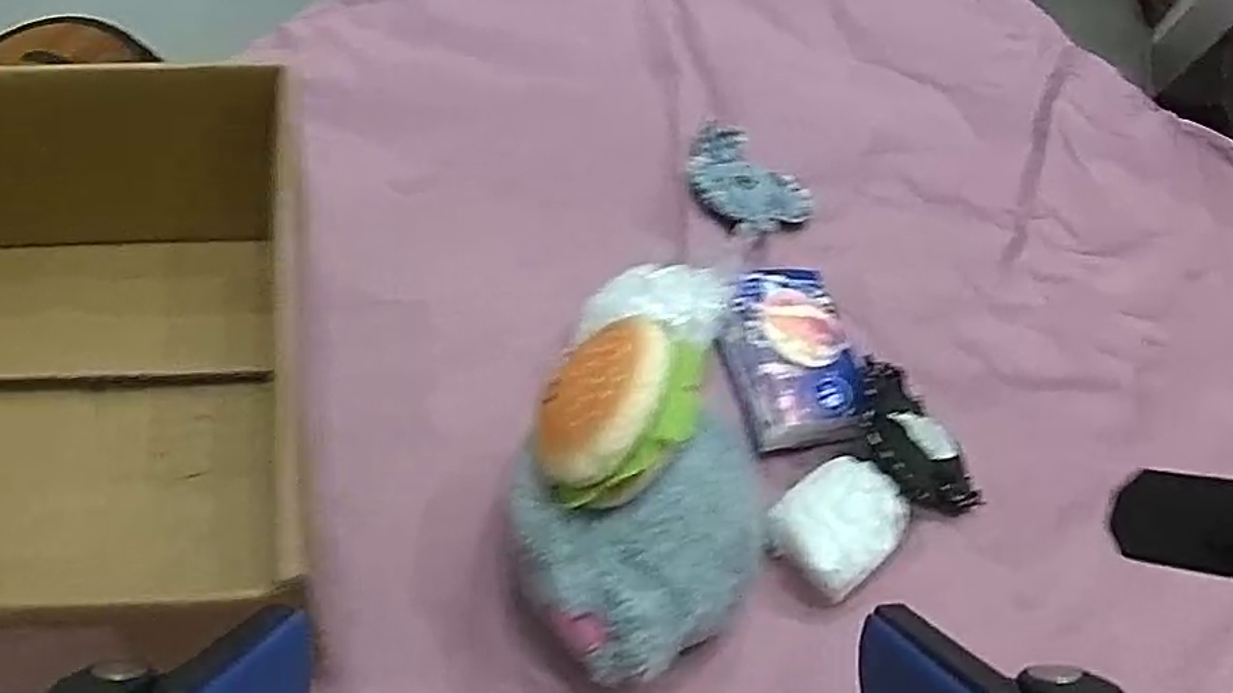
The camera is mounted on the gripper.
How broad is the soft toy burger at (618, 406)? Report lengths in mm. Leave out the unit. 54
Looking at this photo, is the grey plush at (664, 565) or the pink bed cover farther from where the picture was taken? pink bed cover
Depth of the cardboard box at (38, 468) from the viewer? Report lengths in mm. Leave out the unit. 314
